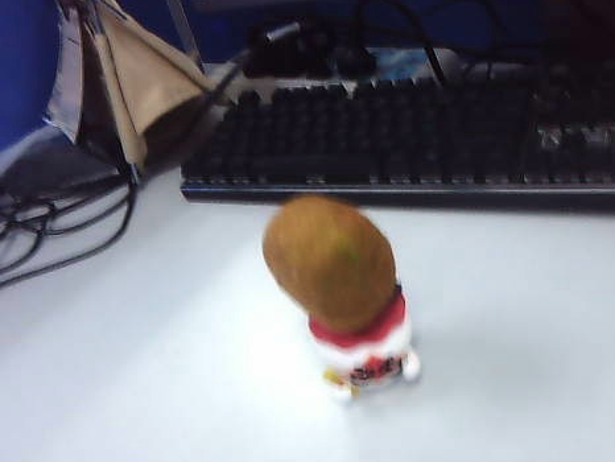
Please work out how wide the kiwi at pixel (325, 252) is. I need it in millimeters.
66mm.
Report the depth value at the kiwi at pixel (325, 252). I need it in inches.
10in.
